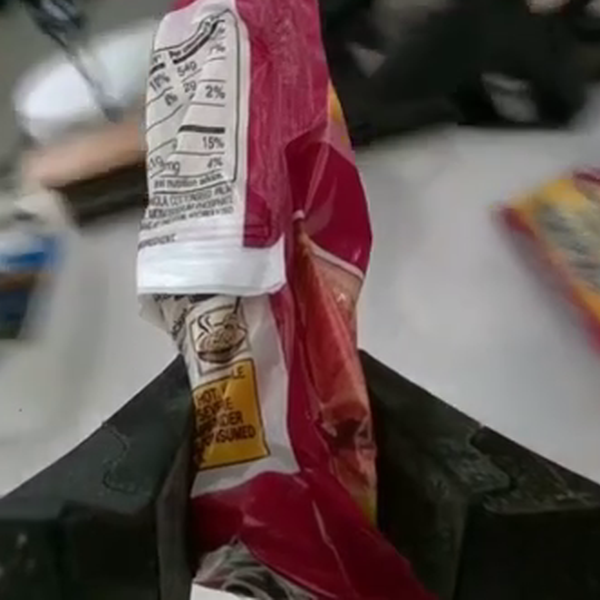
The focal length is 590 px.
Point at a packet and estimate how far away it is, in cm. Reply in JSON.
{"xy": [254, 227], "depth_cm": 8.2}
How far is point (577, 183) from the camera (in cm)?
33.5
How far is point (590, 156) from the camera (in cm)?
39.8
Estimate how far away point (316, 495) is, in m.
0.07
